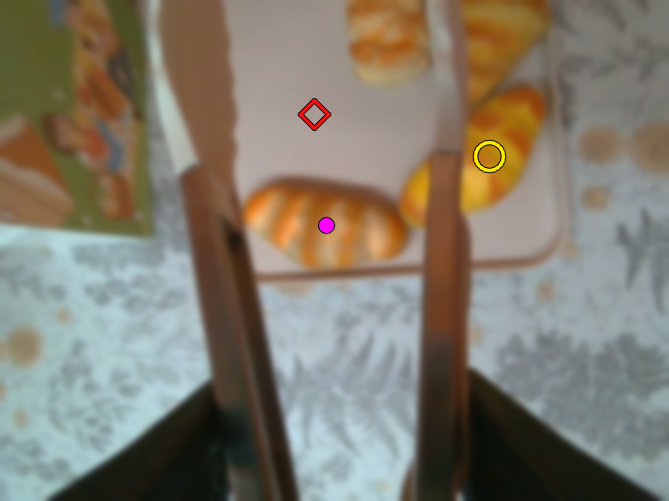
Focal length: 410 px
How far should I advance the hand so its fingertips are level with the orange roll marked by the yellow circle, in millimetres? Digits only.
205
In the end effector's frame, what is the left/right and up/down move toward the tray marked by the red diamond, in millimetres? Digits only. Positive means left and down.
(+21, -22)
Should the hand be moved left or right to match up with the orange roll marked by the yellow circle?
right
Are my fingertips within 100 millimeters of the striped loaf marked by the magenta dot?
No
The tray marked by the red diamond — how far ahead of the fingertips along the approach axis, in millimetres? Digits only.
284
